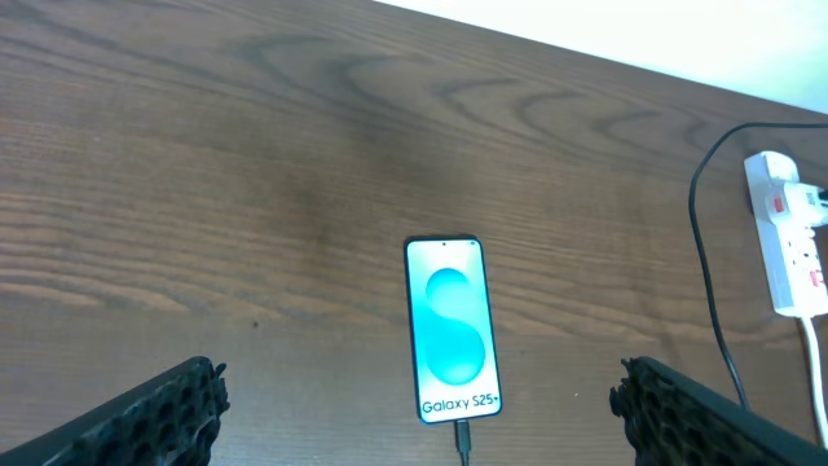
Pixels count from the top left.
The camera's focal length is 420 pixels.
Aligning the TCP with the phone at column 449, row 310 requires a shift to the right.
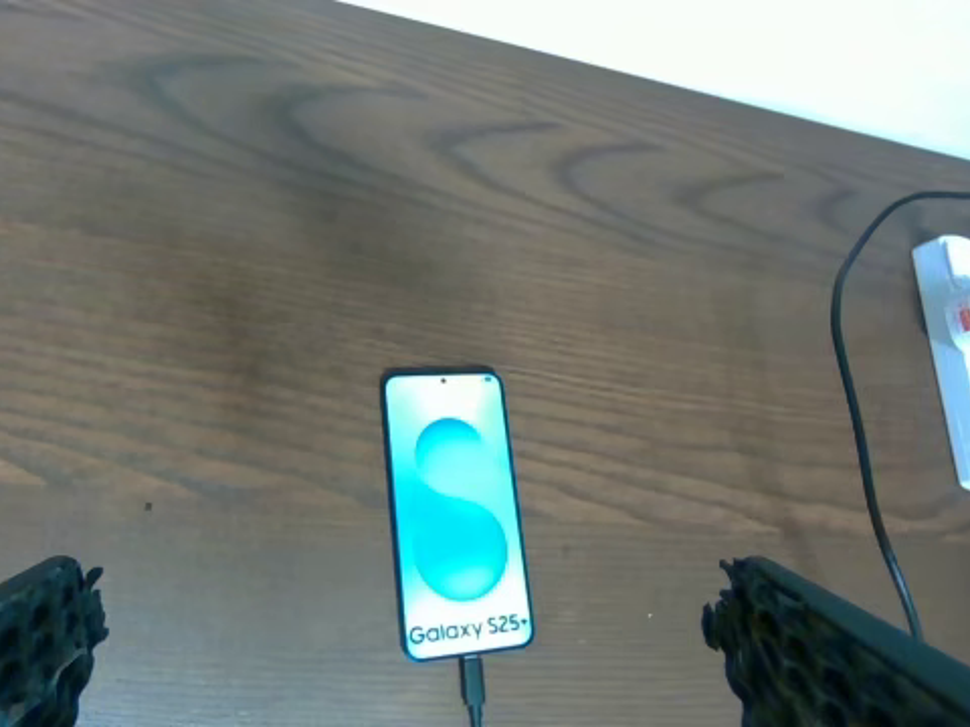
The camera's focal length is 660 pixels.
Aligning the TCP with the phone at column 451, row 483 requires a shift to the right.
